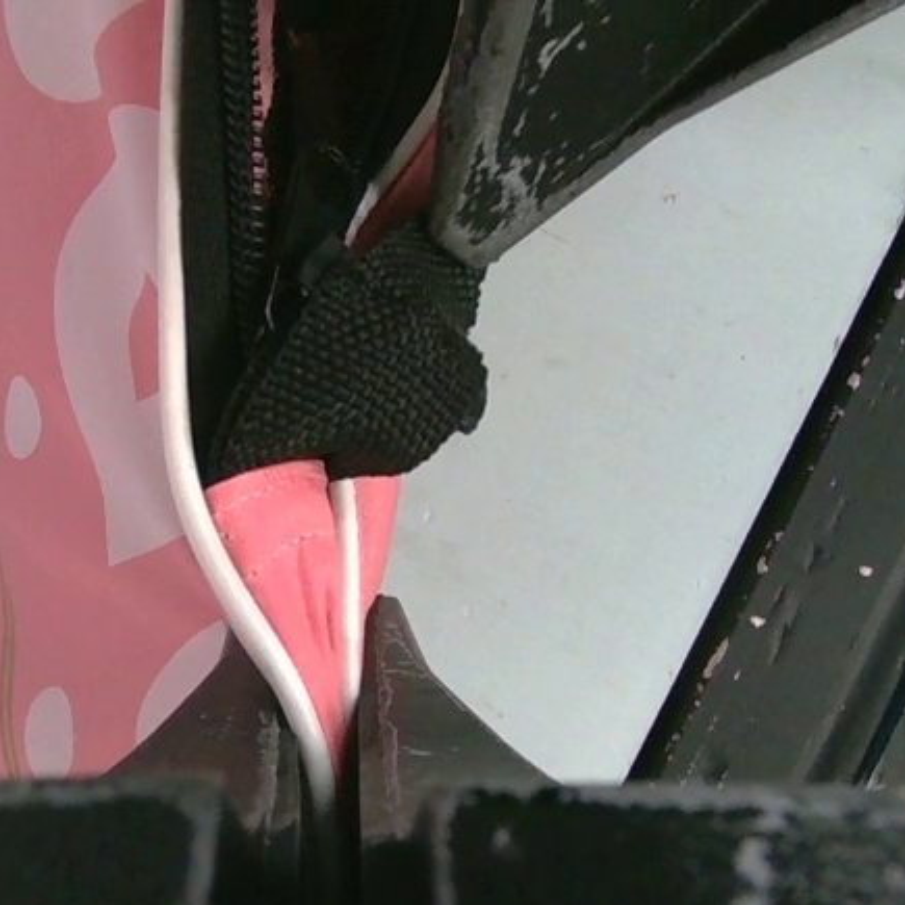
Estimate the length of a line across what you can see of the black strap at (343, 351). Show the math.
Actual size ≈ 2.3 cm
Edge pixels: (340, 260), (349, 474)
Size in pixels = √((349 - 340)² + (474 - 260)²) = 214 px
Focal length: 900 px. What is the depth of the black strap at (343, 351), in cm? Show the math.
Distance = focal length · actual size / size in pixels = 900 · 2.3 / 214 = 9.7 cm
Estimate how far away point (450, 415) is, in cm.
9.9
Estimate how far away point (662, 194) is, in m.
0.289
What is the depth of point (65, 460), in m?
0.181
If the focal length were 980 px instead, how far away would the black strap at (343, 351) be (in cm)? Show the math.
Distance = focal length · actual size / size in pixels = 980 · 2.3 / 214 = 10.5 cm
